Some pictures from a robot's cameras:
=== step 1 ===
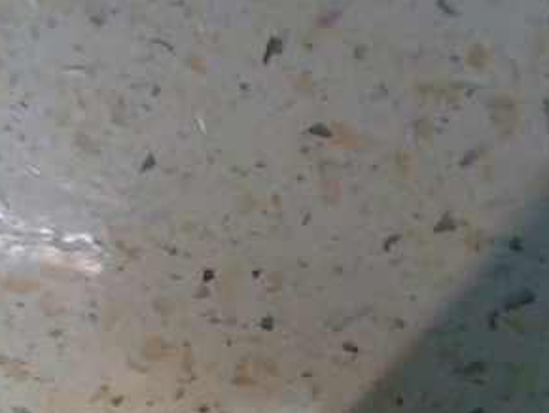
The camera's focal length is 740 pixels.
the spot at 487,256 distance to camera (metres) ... 0.078
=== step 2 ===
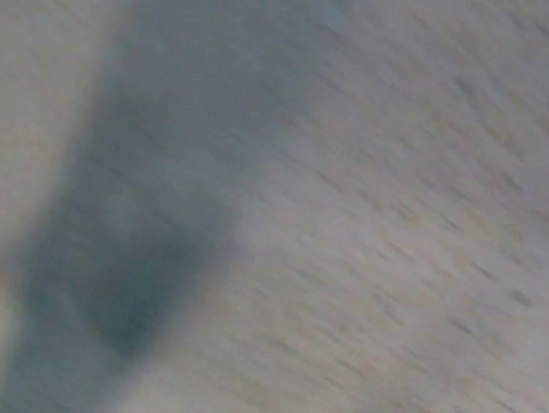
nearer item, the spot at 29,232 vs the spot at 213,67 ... spot at 213,67
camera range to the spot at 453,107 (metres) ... 0.253
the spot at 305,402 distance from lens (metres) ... 0.275
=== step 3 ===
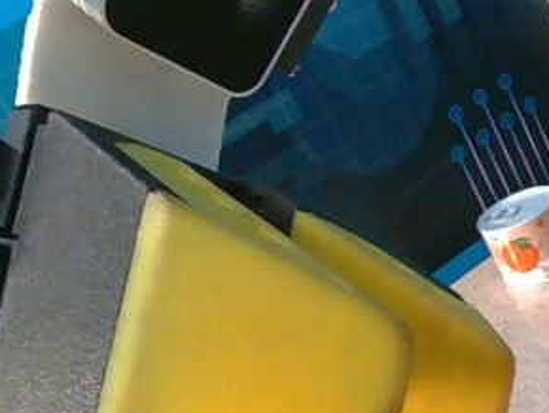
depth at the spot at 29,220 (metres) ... 0.119
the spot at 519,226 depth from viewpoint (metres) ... 0.605
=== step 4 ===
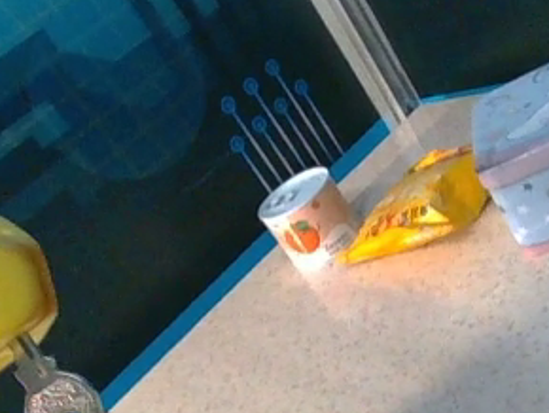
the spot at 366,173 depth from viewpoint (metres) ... 0.800
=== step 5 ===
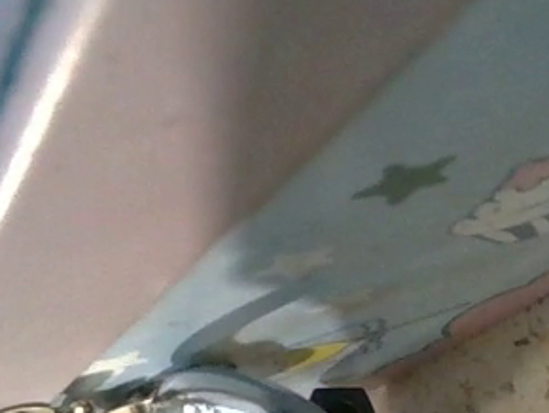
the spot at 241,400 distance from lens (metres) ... 0.077
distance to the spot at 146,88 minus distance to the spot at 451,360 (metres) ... -0.069
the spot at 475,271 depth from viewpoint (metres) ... 0.076
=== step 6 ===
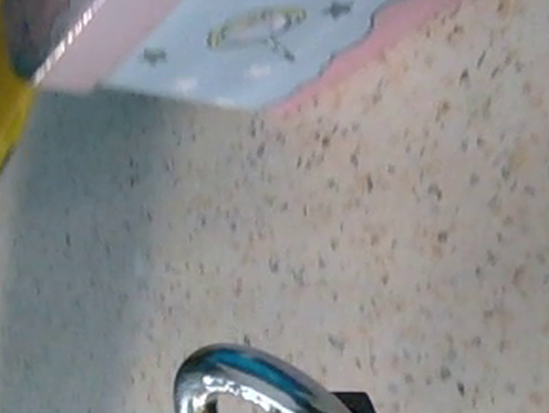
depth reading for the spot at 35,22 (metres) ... 0.170
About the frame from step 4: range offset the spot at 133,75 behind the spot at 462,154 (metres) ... 0.189
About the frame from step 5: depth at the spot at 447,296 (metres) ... 0.082
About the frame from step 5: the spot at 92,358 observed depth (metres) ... 0.069
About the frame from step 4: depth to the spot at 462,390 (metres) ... 0.421
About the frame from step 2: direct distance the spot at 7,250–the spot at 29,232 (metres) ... 0.024
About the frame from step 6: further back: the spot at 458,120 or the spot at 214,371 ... spot at 458,120
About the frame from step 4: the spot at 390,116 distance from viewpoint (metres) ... 0.934
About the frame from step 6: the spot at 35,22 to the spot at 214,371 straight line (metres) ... 0.111
